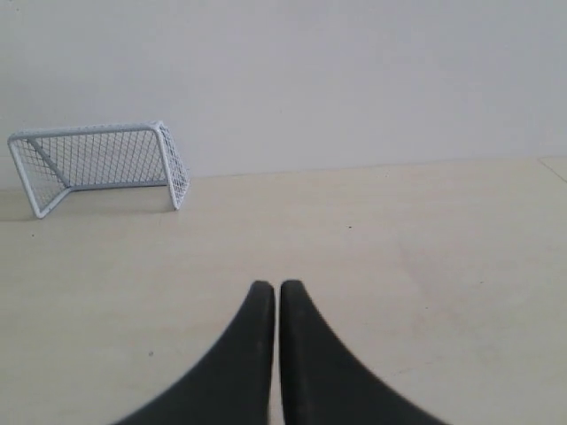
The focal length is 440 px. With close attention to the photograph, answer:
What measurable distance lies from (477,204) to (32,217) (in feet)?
2.011

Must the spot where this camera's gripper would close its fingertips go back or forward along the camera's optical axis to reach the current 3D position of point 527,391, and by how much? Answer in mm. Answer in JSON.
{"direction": "forward", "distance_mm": 205}

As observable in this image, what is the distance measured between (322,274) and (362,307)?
2.50 inches

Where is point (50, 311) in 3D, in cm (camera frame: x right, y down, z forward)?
(-23.5, 11.9, 44.7)

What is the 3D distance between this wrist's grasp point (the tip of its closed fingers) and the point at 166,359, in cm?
29.7

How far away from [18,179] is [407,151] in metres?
0.626

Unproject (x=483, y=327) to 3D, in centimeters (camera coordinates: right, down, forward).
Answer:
(17.4, 11.6, 38.3)

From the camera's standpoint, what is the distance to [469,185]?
2.008ft

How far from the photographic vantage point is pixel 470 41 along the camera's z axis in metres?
0.592

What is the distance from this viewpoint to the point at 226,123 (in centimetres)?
65.6

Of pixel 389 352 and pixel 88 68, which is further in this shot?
pixel 88 68

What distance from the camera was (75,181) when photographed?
695 millimetres

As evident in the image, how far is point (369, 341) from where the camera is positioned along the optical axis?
37.8 cm

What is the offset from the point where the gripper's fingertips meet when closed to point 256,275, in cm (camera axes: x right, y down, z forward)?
(-2.7, 5.6, 34.9)

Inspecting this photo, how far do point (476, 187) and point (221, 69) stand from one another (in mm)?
390

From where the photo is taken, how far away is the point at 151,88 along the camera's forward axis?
632mm

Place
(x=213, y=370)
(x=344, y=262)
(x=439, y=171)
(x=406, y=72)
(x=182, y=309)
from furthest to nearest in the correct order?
(x=439, y=171) > (x=406, y=72) > (x=344, y=262) > (x=182, y=309) > (x=213, y=370)

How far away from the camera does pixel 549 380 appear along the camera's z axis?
332mm

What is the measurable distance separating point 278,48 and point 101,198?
0.347 m

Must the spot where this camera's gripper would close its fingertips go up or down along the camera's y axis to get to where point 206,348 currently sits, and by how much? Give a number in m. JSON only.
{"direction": "down", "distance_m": 0.104}

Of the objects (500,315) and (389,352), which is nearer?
(389,352)

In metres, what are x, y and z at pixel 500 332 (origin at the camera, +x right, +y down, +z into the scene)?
(0.186, 0.118, 0.376)

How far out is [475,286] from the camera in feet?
1.407

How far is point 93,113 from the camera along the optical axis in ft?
2.143

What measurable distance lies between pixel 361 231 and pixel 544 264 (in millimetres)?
190

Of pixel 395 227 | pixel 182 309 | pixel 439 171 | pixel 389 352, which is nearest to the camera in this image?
pixel 389 352

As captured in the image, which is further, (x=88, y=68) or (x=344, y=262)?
(x=88, y=68)
